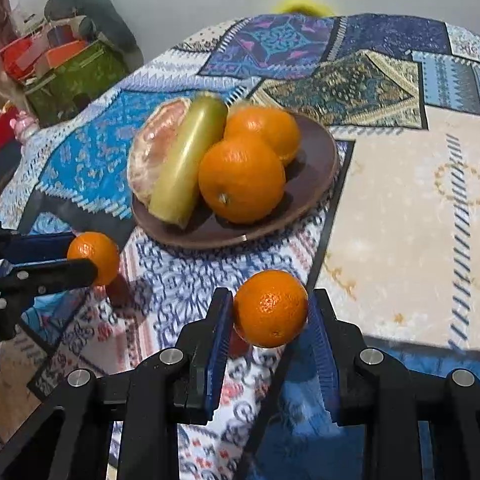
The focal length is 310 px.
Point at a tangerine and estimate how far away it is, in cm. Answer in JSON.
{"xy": [269, 306], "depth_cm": 11.3}
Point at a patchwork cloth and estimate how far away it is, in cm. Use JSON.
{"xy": [451, 237], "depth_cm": 19.9}
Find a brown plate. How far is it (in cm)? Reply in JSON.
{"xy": [310, 174], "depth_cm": 25.5}
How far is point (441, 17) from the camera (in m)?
0.904
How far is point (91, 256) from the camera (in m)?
0.166
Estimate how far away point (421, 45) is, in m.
0.389
